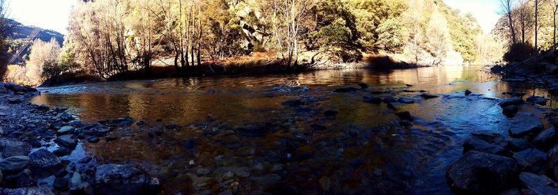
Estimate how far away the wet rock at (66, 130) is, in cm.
656.6
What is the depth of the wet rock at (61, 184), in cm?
378.1
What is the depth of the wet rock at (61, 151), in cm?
502.7
